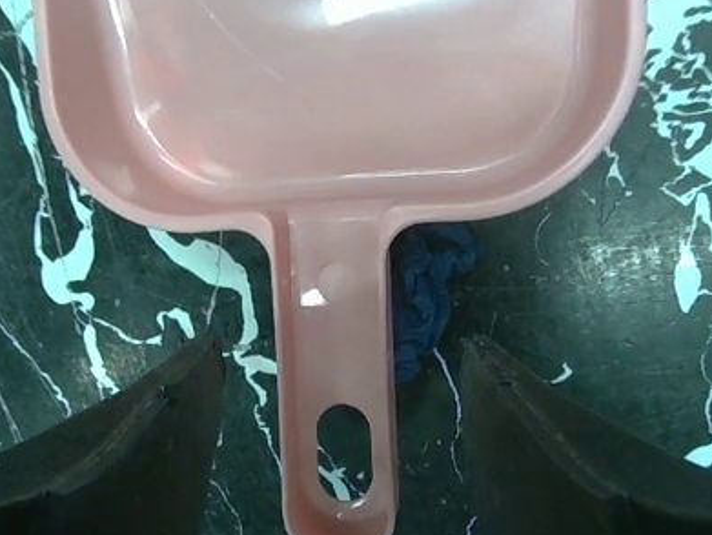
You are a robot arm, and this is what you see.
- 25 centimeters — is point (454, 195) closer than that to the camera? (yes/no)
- yes
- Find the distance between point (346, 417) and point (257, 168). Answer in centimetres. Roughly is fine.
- approximately 8 centimeters
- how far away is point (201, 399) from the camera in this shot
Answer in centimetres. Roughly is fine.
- approximately 13 centimeters
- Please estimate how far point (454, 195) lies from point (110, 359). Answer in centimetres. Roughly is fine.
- approximately 12 centimeters
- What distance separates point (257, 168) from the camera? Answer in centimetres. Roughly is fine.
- approximately 19 centimeters
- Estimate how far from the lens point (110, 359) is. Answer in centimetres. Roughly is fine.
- approximately 22 centimeters
